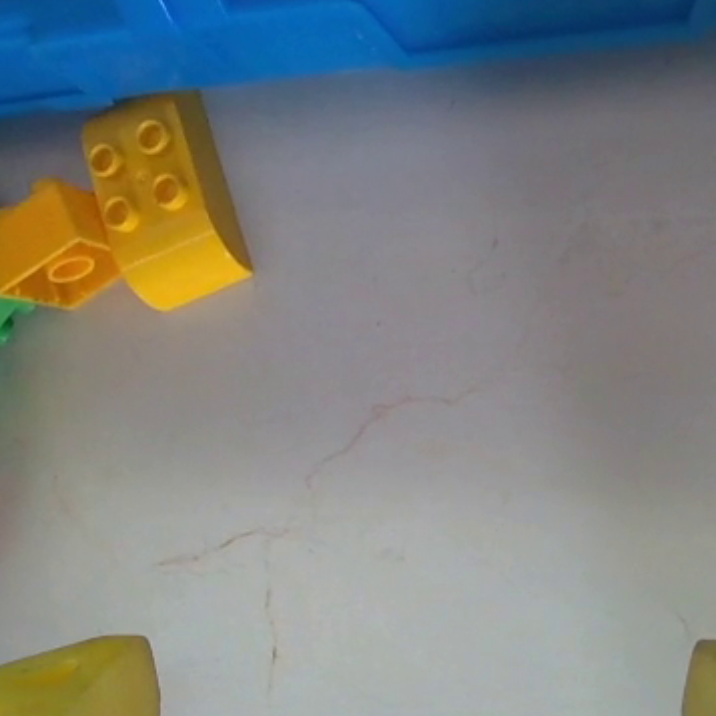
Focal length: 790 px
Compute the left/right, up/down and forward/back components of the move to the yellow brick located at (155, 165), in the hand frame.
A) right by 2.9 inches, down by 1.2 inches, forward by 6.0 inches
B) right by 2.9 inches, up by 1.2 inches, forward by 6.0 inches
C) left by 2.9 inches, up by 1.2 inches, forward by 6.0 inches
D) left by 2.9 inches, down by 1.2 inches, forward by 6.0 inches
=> C
